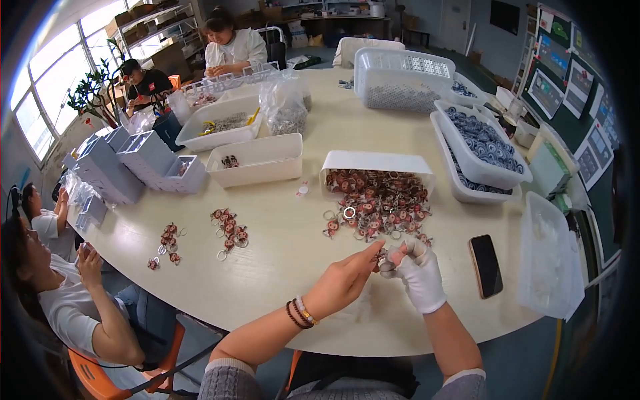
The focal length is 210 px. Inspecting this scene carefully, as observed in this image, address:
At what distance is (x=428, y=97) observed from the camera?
56.8 cm

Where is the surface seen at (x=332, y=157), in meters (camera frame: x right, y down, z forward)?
(0.044, -0.085, 0.441)

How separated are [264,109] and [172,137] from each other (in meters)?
0.38

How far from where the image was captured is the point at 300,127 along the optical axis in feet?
1.96

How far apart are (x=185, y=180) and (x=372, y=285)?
1.744 feet

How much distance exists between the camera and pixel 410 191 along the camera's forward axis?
43.4 cm

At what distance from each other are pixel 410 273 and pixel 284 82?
59.0cm

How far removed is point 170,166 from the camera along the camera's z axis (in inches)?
19.97

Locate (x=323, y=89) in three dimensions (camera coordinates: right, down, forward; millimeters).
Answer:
(45, -459, 804)

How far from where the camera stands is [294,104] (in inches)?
23.98

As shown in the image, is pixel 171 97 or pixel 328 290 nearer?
pixel 328 290

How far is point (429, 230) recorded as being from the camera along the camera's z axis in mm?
401

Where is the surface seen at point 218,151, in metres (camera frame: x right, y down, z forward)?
(-0.270, -0.128, 0.538)

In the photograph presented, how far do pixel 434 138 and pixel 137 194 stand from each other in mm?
1090

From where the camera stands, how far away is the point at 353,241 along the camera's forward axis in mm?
417

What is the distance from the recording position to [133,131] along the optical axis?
0.64 metres

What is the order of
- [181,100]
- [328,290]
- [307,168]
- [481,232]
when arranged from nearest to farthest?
[328,290] → [481,232] → [307,168] → [181,100]

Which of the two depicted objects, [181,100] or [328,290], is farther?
[181,100]

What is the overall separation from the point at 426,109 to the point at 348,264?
2.176 feet

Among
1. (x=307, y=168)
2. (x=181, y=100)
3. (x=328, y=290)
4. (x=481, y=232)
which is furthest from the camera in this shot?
(x=181, y=100)

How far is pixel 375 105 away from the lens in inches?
26.15

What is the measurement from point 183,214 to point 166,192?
15.2cm

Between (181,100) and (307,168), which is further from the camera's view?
(181,100)
